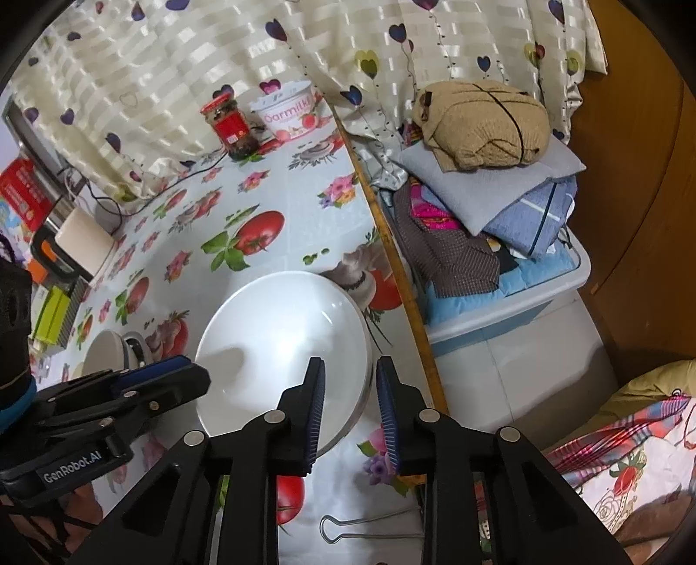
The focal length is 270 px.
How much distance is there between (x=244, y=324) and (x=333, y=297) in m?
0.07

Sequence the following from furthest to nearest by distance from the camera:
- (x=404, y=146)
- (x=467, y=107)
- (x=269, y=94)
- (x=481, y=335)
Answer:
(x=481, y=335) → (x=404, y=146) → (x=269, y=94) → (x=467, y=107)

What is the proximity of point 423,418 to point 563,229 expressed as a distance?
0.58 metres

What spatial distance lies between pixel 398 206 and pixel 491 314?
1.009 feet

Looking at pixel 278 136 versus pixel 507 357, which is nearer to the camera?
pixel 278 136

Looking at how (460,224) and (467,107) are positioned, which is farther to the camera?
(460,224)

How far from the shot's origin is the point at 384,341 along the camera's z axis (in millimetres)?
176

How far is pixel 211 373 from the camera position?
149mm

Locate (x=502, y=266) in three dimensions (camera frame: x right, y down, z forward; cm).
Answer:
(32.0, -6.1, 48.6)

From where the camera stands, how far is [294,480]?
0.15 metres

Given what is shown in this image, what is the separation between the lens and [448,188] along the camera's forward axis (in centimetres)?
45.3

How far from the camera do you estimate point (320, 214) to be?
0.878 ft

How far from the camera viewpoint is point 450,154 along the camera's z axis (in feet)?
1.40

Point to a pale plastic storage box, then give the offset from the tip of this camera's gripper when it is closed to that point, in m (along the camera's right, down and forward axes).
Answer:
(522, 304), offset (0.361, -0.018, 0.340)

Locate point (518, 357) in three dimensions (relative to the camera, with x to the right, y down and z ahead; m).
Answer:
(0.546, 0.197, 0.711)

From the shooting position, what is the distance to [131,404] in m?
0.09

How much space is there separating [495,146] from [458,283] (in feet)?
0.89

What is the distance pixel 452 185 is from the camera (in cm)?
44.6

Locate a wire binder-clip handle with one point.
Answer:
(370, 524)
